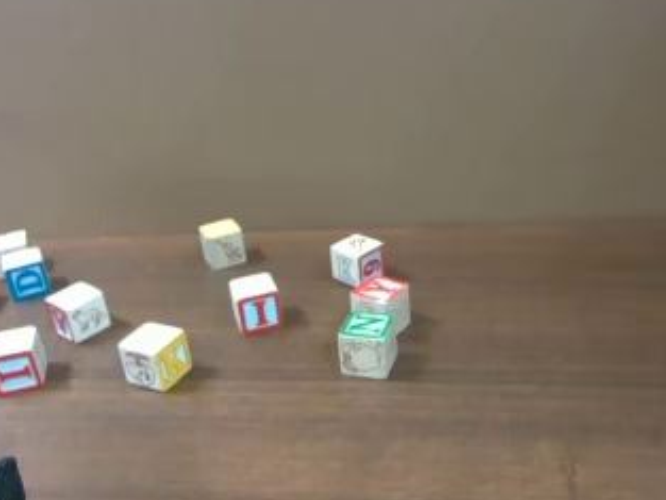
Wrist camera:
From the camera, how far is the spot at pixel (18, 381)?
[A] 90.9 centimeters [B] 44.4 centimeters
[B] 44.4 centimeters

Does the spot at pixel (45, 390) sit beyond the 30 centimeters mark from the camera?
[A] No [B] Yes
[B] Yes

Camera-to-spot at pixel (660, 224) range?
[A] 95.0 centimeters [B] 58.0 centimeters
[B] 58.0 centimeters

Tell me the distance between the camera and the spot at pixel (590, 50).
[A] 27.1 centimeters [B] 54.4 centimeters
[B] 54.4 centimeters

